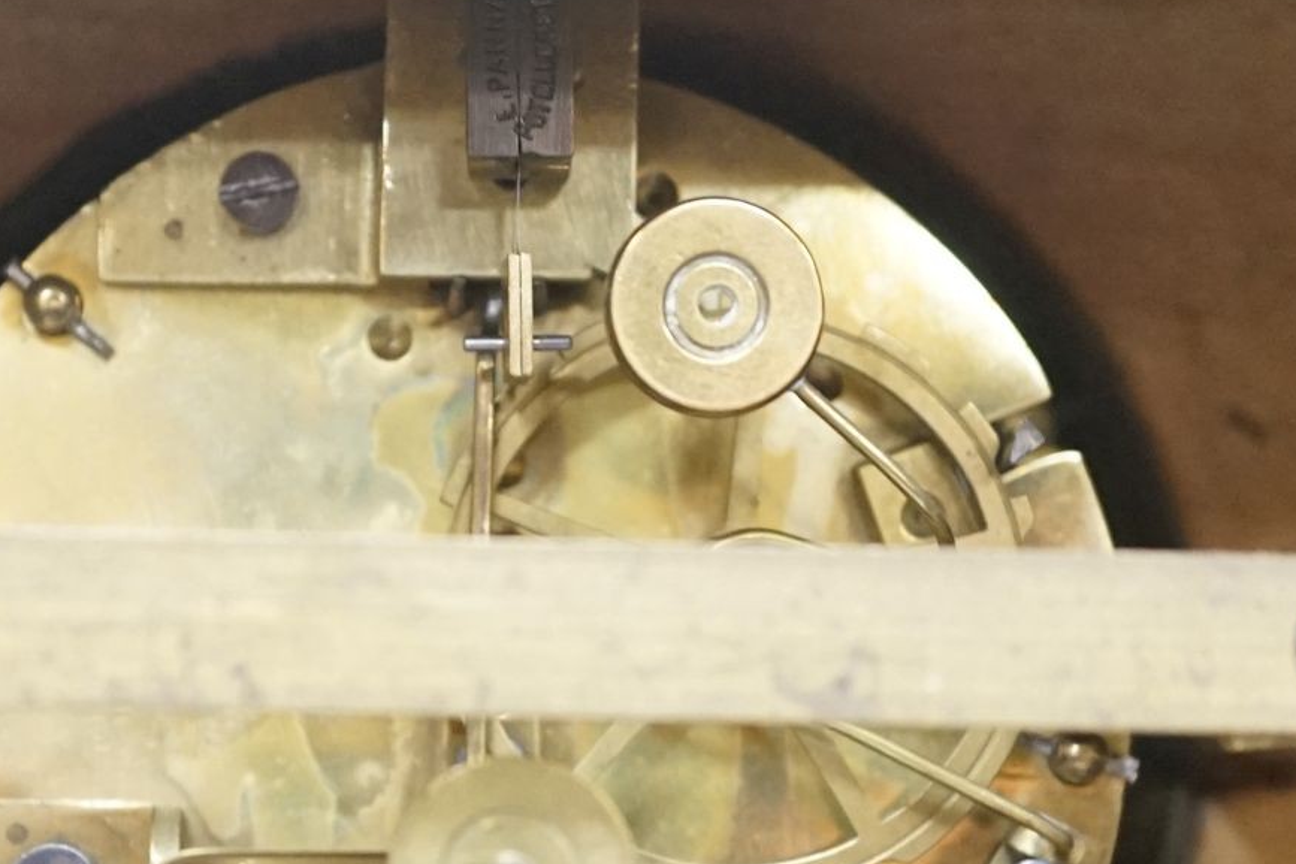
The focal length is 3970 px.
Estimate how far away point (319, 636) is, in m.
0.241
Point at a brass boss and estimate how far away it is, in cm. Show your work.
Pixel: (716, 307)
Edges: (688, 199), (743, 410)
Span in the image = √((743 - 688)² + (410 - 199)²) = 218 px
True span ≈ 1.5 cm
Depth = focal length × true span / span in the image = 3970 × 1.5 / 218 = 27.3 cm
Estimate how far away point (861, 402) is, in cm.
29.8
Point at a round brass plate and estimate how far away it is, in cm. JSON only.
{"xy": [725, 830], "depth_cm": 29.6}
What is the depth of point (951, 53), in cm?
31.2
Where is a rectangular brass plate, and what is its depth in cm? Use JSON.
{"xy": [565, 624], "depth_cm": 24.1}
